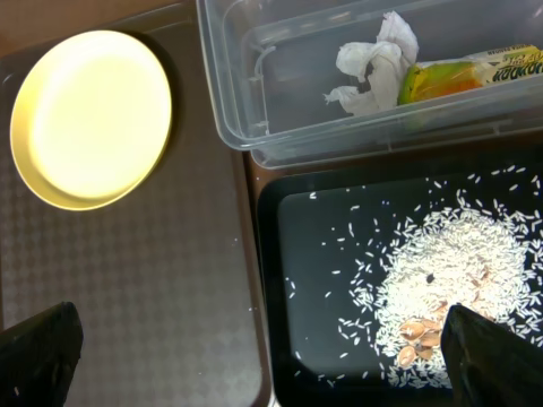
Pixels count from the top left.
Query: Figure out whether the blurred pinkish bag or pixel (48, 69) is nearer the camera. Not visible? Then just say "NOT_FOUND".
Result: NOT_FOUND
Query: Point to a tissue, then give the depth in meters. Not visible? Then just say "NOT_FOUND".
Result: (378, 66), 0.290 m
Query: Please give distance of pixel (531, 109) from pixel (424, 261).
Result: 0.142 m
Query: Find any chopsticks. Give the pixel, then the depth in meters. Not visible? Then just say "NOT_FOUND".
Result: NOT_FOUND
